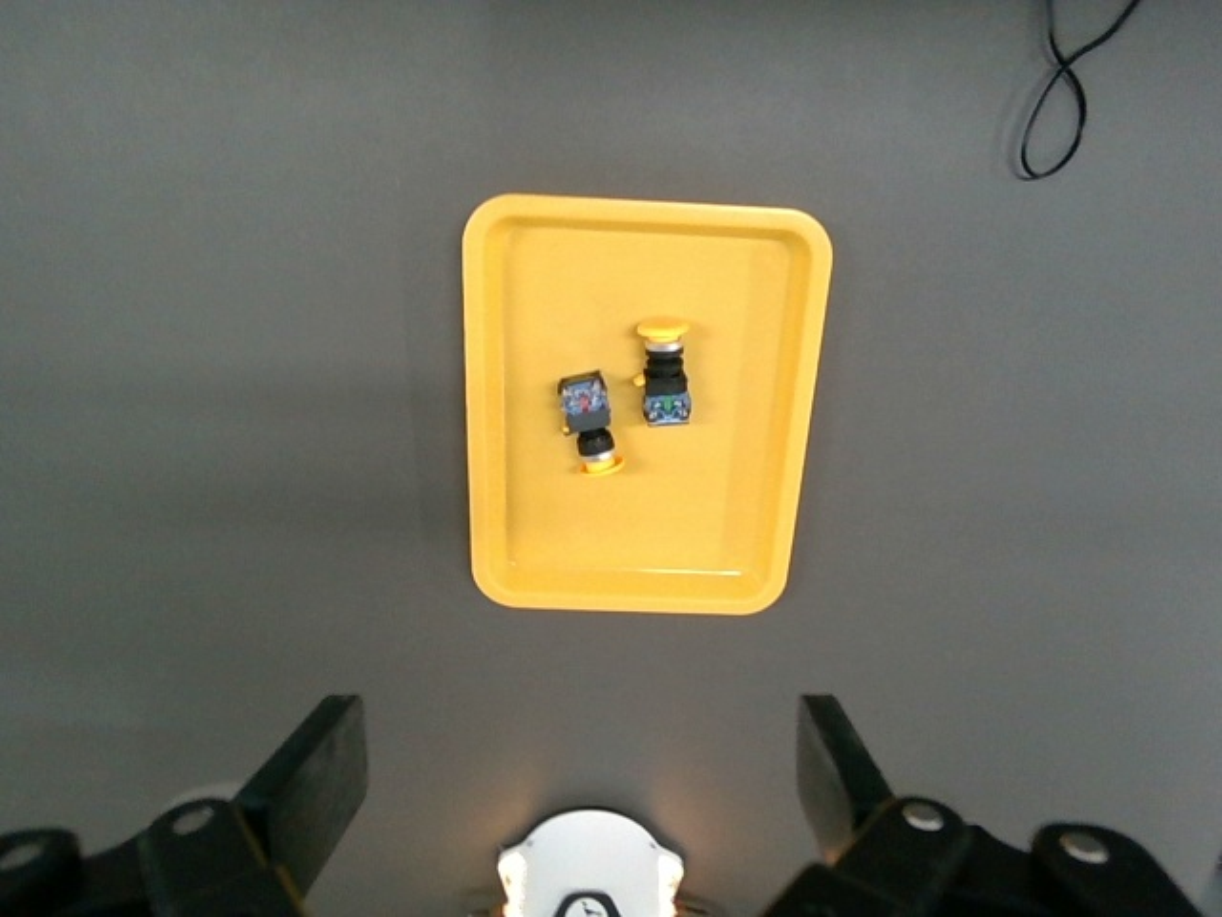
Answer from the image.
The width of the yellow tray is 10.5 in.
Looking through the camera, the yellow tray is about 25.6 in away.
